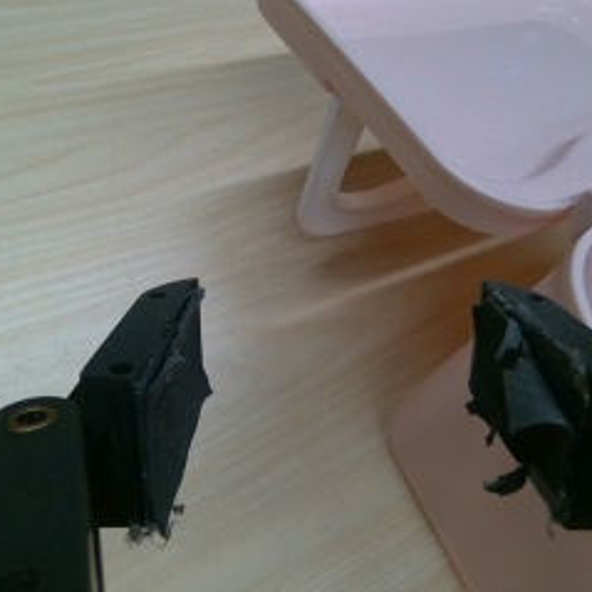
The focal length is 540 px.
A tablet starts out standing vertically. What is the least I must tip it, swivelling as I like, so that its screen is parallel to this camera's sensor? 58°
